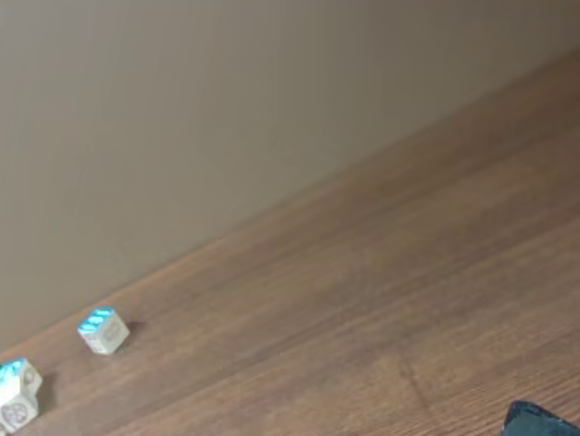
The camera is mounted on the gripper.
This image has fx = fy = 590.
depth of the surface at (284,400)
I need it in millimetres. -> 380
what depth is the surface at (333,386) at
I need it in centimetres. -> 37.4
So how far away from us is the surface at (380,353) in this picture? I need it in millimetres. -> 382
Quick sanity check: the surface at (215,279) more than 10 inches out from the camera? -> yes
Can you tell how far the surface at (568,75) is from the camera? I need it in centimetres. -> 60.2
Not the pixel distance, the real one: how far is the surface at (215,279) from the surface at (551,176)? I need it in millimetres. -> 296
